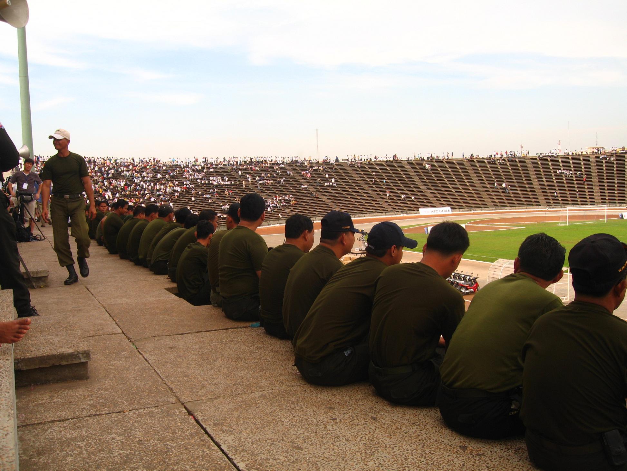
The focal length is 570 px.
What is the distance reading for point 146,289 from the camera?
8000 mm

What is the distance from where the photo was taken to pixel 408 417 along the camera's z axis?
11.3 feet

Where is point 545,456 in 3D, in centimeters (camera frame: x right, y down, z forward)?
(111, 106, 271)

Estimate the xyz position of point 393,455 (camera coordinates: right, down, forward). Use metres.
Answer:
(0.41, 1.13, 2.92)

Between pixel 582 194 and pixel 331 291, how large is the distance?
259ft

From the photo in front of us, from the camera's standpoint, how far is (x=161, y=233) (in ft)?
32.7

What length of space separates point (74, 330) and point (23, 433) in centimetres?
147

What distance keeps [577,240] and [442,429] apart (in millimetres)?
35462

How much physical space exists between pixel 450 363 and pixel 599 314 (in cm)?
93

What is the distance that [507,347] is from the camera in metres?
3.12

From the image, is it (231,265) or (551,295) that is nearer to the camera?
(551,295)

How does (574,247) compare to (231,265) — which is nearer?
(574,247)

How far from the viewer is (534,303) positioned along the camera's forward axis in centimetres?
315

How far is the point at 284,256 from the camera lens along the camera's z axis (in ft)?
17.6

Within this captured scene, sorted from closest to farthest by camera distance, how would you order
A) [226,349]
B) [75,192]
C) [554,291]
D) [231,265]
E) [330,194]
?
[226,349]
[231,265]
[75,192]
[554,291]
[330,194]

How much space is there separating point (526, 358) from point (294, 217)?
3.02 metres

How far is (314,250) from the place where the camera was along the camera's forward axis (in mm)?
4781

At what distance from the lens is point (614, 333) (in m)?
2.54

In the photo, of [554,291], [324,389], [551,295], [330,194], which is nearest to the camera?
[551,295]

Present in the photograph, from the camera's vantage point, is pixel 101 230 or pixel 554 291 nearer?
pixel 101 230

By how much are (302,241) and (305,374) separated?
1.78 metres

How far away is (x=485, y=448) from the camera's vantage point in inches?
120

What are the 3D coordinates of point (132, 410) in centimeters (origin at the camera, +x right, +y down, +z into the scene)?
(-112, 108, 351)
